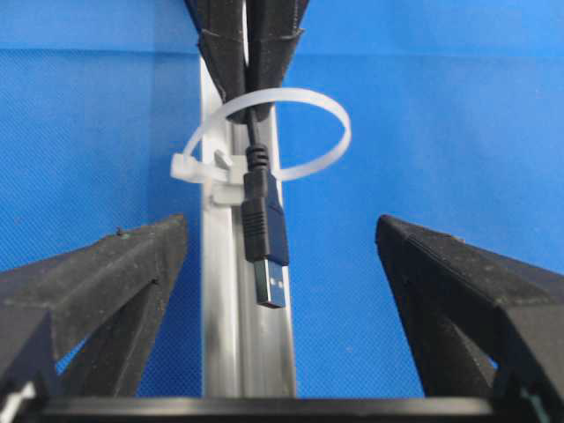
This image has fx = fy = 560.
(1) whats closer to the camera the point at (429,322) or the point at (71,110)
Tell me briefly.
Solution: It looks like the point at (429,322) is nearer.
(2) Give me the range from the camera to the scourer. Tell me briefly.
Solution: The camera can't see the scourer from here.
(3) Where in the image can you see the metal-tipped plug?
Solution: (265,229)
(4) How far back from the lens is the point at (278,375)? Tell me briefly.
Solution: 7 inches from the camera.
